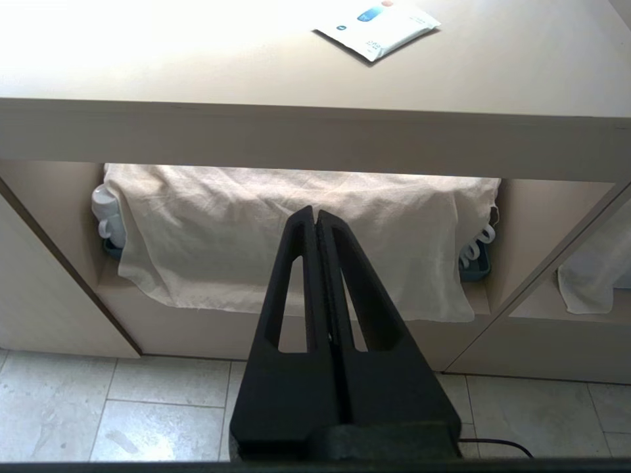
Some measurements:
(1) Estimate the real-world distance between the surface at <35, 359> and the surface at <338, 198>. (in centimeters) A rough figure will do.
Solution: They're about 101 centimeters apart.
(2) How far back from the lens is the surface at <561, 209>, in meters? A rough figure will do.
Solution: About 0.66 meters.
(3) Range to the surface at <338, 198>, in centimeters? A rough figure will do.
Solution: Roughly 79 centimeters.
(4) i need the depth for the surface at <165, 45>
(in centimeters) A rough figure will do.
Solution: Somewhere near 50 centimeters.
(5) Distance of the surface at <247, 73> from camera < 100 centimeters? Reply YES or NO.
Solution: YES
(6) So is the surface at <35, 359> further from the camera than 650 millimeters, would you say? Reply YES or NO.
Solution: YES
